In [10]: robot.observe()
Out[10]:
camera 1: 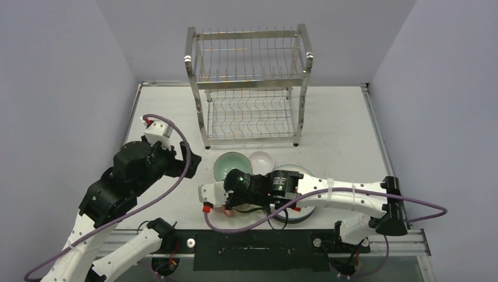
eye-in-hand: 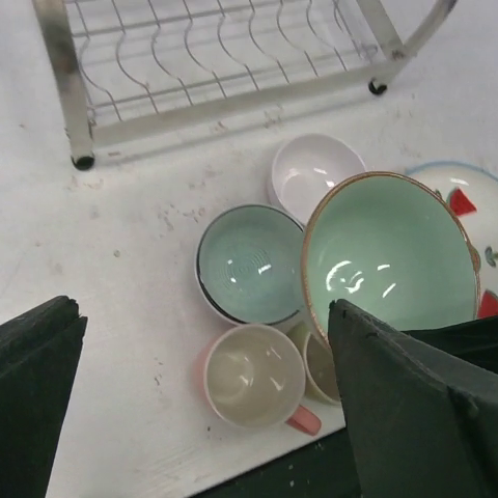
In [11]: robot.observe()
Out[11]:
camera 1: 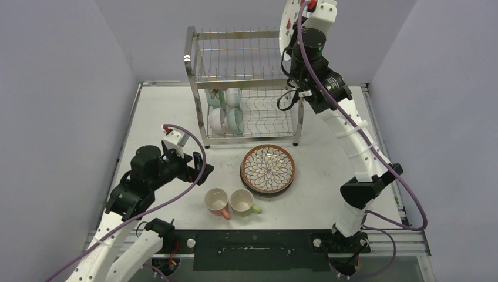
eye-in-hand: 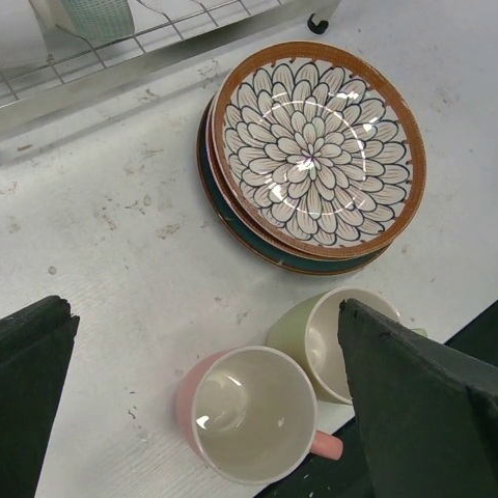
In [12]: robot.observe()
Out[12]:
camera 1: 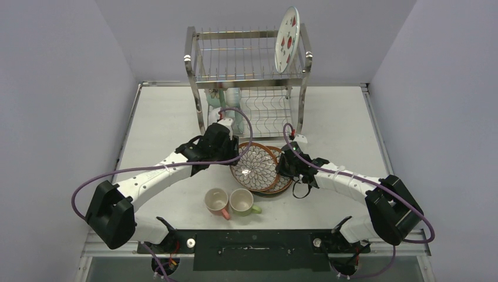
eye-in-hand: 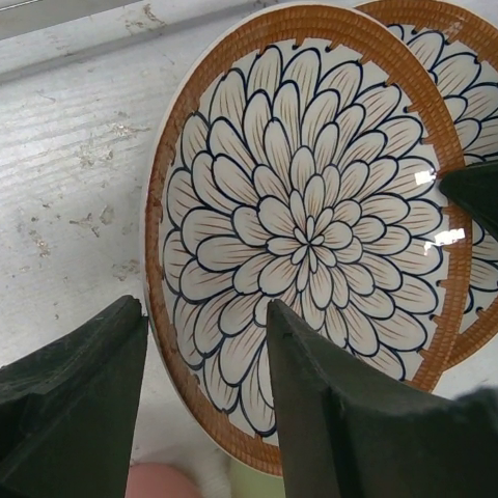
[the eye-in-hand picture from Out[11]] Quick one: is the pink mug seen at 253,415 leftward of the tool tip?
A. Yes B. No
B

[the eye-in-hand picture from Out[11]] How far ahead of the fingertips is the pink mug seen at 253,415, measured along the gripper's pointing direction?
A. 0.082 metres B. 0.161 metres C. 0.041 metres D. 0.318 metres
C

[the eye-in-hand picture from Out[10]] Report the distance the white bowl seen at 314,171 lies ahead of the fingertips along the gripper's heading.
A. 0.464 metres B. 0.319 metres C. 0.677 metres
B

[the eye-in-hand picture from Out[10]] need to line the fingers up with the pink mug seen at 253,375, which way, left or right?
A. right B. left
A

